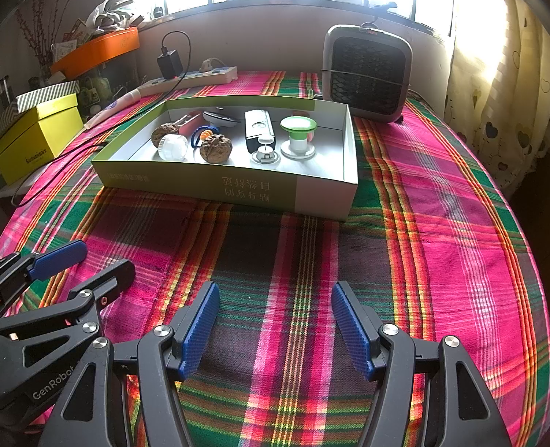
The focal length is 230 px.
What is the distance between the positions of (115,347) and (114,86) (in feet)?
2.23

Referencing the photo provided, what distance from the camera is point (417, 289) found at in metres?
0.12

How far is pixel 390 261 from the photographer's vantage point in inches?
5.29

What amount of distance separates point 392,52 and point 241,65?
44.9 cm

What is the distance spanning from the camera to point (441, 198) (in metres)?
0.17

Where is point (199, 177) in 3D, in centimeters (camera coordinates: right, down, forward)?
(-5.3, -3.3, 15.1)

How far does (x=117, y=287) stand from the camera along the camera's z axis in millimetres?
103

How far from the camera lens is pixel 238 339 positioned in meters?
0.11

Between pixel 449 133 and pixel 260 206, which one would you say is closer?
pixel 260 206

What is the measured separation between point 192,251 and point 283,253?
2.36 inches

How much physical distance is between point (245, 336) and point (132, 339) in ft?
0.23

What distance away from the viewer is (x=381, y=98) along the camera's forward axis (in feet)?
0.77

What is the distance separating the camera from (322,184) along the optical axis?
5.31 inches

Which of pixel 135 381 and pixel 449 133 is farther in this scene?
pixel 449 133

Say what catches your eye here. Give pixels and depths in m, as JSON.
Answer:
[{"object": "grey fan heater", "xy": [367, 78], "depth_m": 0.225}, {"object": "shallow green-and-white box", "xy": [238, 188], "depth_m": 0.153}, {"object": "black remote", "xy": [259, 128], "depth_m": 0.199}, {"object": "white ribbed cap", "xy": [173, 148], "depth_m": 0.189}, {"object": "green-topped sand timer", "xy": [298, 133], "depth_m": 0.188}]

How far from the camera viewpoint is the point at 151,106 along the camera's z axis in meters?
0.35

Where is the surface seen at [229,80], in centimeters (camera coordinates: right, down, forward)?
(-9.6, -30.7, 40.5)

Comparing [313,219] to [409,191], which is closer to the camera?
[313,219]
